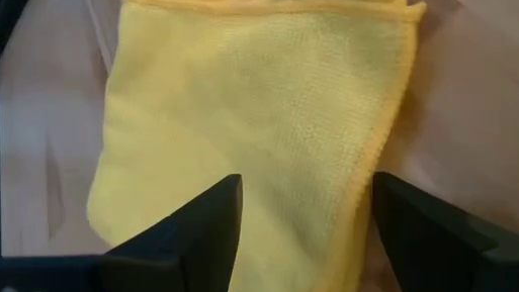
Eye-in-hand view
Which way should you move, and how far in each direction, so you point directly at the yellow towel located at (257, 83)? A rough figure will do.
0.02 meters to the left, then 0.03 meters up
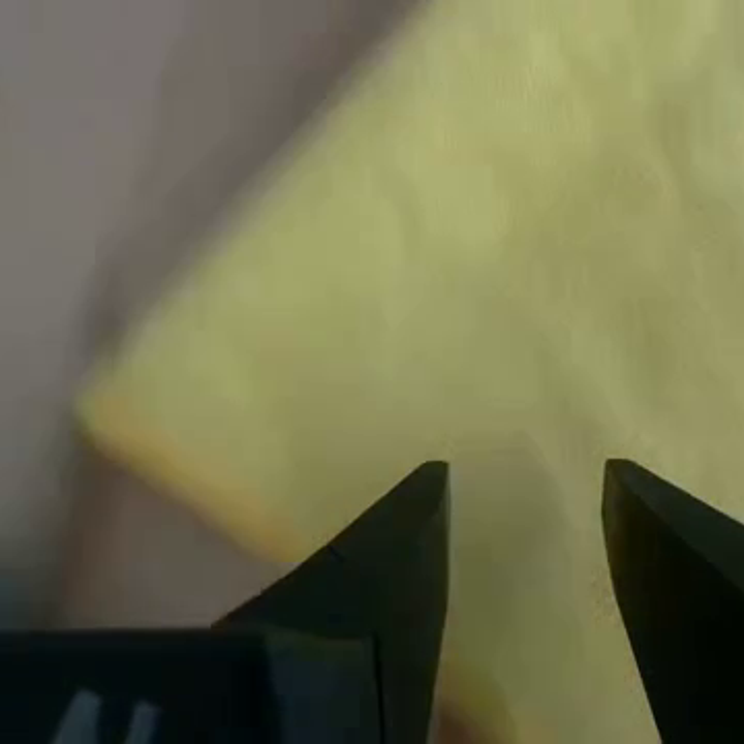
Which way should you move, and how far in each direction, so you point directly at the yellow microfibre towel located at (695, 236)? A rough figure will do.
0.04 meters to the right, then 0.03 meters up
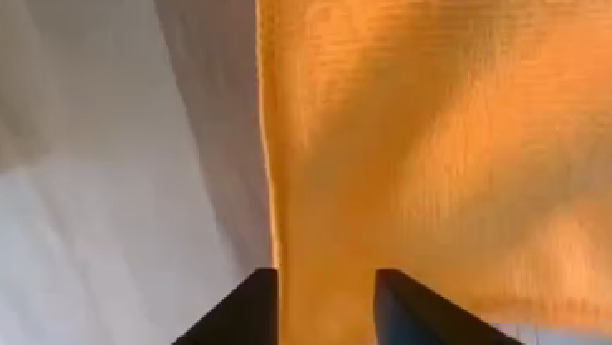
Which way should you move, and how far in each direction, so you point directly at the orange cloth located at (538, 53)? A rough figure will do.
0.05 meters to the right, then 0.05 meters up
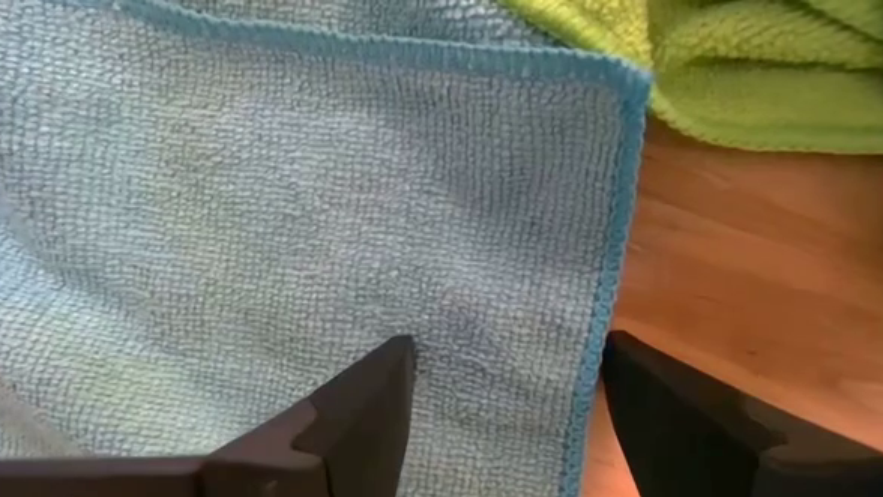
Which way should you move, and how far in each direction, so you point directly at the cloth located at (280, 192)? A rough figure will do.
0.05 meters to the left, then 0.03 meters up
